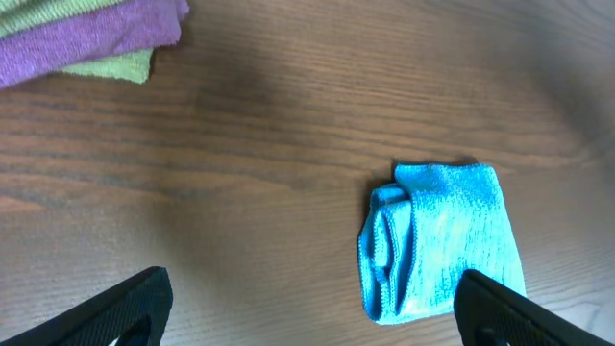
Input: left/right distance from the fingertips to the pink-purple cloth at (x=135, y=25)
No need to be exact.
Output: Measured left/right from the fingertips, the pink-purple cloth at (x=135, y=25) sits 9 centimetres to the left.
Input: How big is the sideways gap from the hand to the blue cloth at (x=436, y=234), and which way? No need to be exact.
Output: The off-center distance of the blue cloth at (x=436, y=234) from the gripper centerline is 11 centimetres to the right.
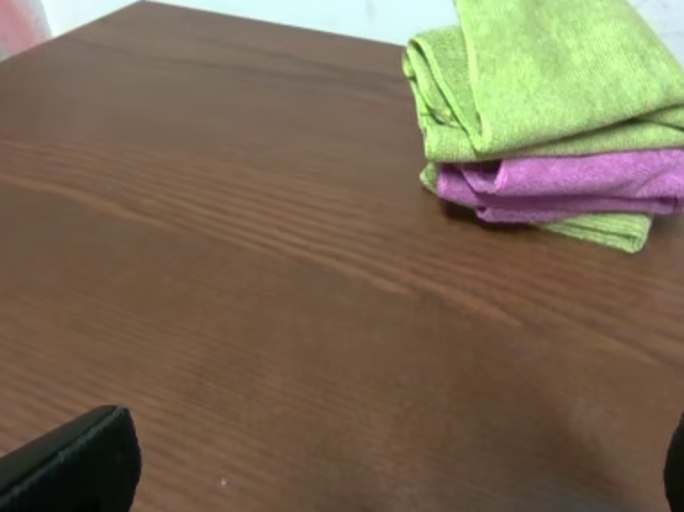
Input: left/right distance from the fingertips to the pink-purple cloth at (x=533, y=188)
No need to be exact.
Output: Measured left/right from the fingertips, the pink-purple cloth sits 8 centimetres to the right.
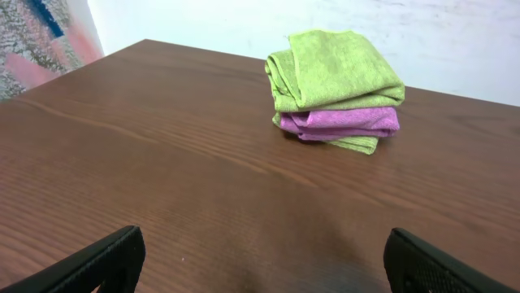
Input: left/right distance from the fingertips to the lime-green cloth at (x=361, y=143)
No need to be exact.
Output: Measured left/right from the fingertips, the lime-green cloth at (x=361, y=143) sits 14 centimetres to the right.
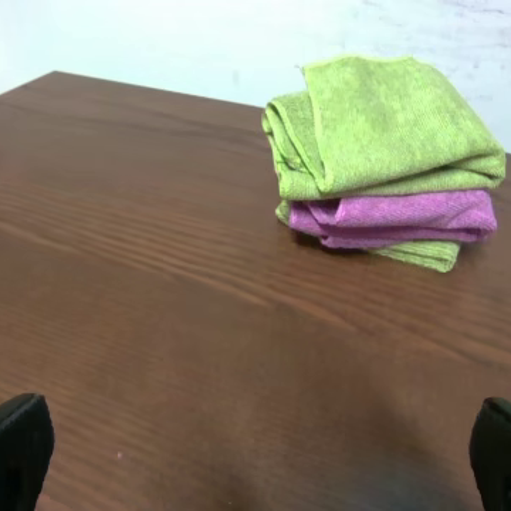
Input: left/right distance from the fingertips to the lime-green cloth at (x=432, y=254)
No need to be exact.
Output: Measured left/right from the fingertips, the lime-green cloth at (x=432, y=254) sits 14 centimetres to the right.
